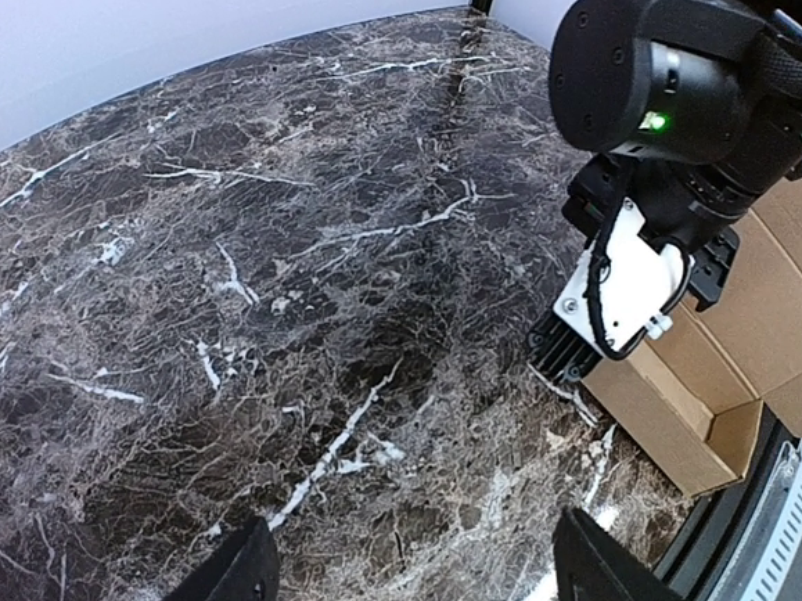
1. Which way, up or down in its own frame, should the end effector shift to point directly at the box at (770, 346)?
down
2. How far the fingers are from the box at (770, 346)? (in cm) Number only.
33.3
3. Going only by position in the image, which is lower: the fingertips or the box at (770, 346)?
the fingertips
